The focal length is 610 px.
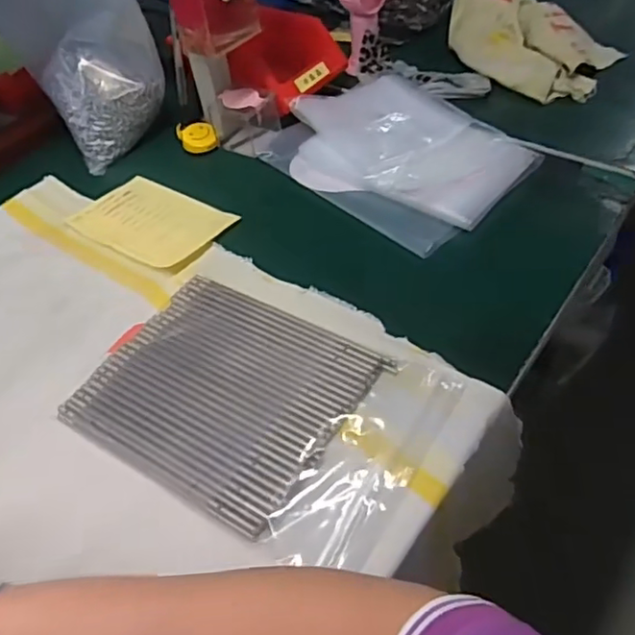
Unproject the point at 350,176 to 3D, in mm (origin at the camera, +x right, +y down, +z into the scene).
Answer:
(35, -148, 631)

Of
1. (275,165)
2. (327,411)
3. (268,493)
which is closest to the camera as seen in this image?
(268,493)

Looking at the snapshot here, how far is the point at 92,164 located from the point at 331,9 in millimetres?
451

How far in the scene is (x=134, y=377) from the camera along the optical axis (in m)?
0.490

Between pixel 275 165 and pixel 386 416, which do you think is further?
pixel 275 165

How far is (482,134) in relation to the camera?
62.5cm

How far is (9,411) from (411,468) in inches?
12.48

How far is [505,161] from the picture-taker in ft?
2.004

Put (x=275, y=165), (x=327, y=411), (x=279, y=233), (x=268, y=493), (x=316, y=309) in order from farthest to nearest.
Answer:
(x=275, y=165), (x=279, y=233), (x=316, y=309), (x=327, y=411), (x=268, y=493)

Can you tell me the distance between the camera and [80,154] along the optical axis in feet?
2.374

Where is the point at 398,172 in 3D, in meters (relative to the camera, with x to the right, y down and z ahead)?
(0.081, -0.146, 0.602)

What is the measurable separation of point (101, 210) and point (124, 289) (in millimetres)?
131

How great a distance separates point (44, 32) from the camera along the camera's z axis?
671 millimetres

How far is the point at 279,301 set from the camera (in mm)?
540

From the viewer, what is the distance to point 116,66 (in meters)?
0.672

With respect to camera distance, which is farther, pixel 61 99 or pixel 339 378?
pixel 61 99

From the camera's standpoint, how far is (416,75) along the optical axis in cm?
75.5

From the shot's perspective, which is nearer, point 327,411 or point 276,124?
point 327,411

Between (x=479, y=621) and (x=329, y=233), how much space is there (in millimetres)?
388

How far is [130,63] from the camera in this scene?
675 millimetres

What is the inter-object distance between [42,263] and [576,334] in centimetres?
69.9

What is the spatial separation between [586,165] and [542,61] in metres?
0.185

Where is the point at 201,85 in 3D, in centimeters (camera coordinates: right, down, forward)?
(-13.1, -26.4, 68.6)
